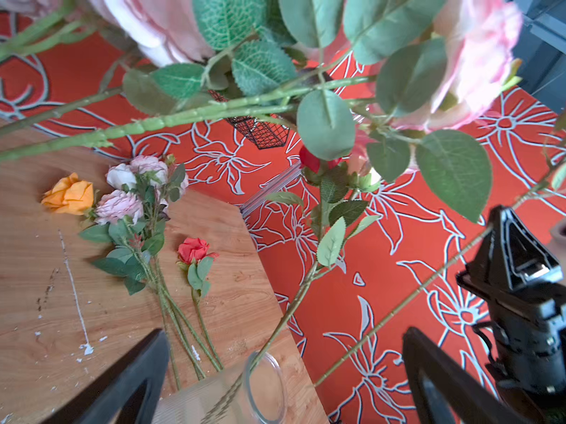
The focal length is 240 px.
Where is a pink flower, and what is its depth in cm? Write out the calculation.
Position in the image: (119, 205)
Edge pixels: (117, 189), (119, 219)
Span in pixels = sqrt((119 - 117)^2 + (219 - 189)^2) = 30 px
Physical span: about 5.1 cm
Distance from the camera = focal length * physical span / span in pixels = 240 * 5.1 / 30 = 40.8 cm
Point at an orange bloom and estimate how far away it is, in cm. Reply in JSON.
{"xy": [69, 198], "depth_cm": 36.1}
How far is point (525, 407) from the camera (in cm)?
27.6
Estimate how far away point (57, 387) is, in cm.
26.8
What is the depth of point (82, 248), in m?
0.374
